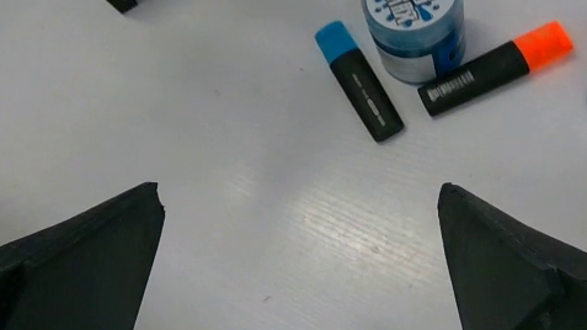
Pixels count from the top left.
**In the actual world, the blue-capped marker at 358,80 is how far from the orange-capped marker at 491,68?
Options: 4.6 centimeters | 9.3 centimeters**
9.3 centimeters

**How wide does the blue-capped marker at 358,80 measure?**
2.5 centimeters

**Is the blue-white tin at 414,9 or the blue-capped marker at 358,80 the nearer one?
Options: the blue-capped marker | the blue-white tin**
the blue-white tin

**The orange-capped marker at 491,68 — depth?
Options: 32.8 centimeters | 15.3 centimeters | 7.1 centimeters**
32.8 centimeters

